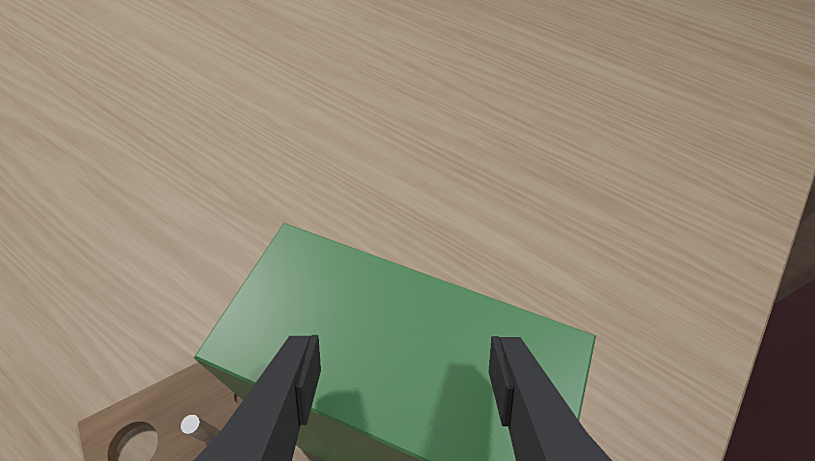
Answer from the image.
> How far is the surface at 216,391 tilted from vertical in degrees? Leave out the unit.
90
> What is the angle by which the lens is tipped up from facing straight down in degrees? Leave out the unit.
33
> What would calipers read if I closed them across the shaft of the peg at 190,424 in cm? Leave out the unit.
1
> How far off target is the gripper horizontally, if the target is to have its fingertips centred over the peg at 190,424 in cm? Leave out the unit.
12
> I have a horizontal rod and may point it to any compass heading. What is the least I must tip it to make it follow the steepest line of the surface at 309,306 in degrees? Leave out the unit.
0
